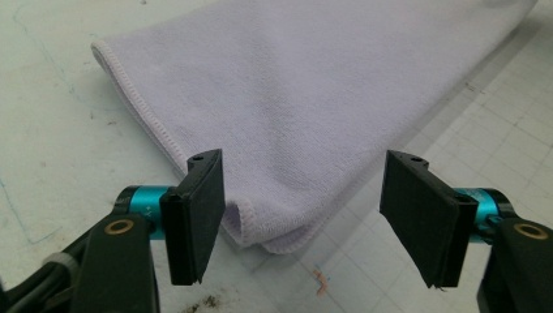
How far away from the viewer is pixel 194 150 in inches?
5.88

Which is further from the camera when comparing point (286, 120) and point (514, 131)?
point (514, 131)

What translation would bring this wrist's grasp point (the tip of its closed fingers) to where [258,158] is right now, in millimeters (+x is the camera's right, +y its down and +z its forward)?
(-19, -6, 36)

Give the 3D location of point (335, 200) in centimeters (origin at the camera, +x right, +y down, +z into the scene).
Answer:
(2.9, 2.2, 14.0)

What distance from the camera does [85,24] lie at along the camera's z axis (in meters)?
0.23

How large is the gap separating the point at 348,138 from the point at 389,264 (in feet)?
0.23

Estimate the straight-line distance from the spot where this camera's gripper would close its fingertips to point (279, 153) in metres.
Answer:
0.04

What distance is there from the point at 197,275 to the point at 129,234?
21 millimetres

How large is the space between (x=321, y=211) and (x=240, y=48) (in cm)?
13.1

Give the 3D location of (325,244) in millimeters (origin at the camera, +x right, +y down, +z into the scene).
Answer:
(24, 44, 140)

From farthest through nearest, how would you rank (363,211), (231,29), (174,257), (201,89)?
(231,29) > (201,89) > (363,211) > (174,257)

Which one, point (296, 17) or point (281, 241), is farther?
point (296, 17)

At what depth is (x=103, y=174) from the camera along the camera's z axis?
15.4 cm

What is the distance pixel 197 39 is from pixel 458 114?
192 mm

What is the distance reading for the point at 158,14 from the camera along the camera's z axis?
243 millimetres

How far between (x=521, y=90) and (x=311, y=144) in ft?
0.61

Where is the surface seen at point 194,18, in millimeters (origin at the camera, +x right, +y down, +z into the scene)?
(-61, -103, 211)

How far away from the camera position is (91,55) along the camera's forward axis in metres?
0.21

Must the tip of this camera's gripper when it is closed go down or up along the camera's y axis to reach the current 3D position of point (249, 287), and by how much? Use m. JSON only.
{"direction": "down", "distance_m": 0.051}

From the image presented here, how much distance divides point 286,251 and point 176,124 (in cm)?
9.3

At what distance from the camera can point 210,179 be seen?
0.282ft

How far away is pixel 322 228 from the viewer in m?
0.14

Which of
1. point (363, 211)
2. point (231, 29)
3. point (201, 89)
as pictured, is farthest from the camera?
point (231, 29)

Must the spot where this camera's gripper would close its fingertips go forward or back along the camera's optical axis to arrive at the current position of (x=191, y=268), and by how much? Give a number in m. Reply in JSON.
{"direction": "back", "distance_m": 0.041}

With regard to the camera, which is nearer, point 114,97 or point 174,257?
point 174,257

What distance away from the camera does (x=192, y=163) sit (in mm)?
92

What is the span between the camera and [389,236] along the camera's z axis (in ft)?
0.47
